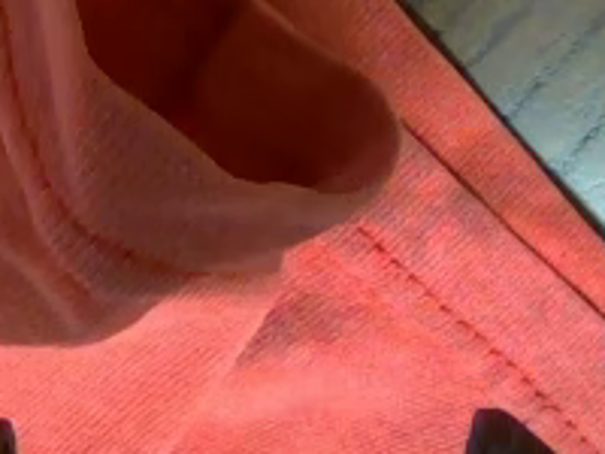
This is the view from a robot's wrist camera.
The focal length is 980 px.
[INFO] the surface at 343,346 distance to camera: 13.5 cm
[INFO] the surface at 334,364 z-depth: 13.7 cm
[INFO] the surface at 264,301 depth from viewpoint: 13.0 cm
